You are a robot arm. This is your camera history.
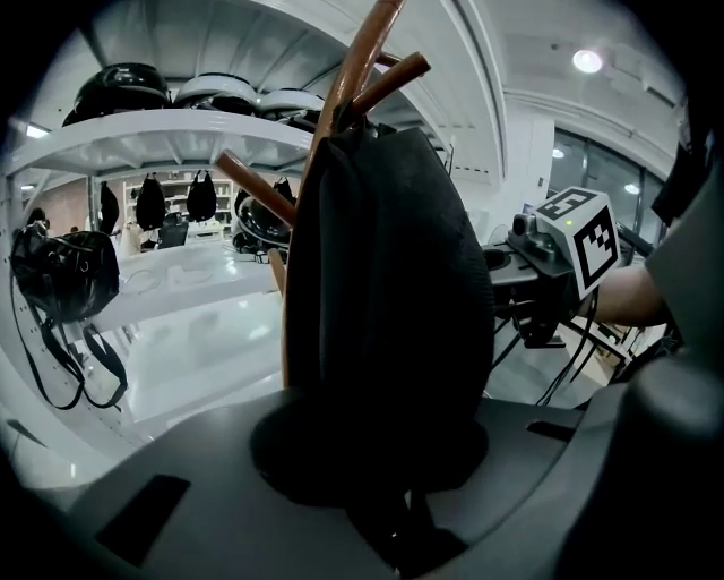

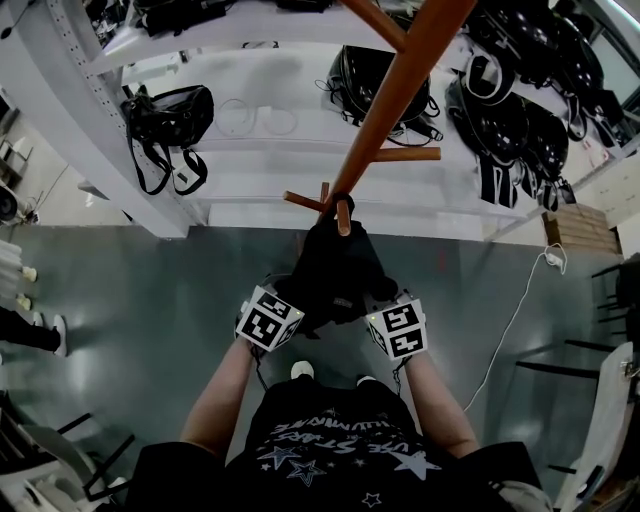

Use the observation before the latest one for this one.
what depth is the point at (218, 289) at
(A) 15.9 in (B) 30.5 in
A
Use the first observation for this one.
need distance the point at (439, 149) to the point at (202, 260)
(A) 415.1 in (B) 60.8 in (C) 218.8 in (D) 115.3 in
B
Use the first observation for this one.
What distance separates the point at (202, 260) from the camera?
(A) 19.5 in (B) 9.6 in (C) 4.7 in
A
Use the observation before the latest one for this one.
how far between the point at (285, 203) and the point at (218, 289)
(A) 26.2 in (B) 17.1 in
B
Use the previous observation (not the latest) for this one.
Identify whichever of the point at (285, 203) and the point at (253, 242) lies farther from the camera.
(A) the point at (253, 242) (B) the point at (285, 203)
A
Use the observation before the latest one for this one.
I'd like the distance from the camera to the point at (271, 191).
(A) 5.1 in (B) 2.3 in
A
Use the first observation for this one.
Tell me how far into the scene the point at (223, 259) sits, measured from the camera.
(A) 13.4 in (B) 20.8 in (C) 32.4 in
B
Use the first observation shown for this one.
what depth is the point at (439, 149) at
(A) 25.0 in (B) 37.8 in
B
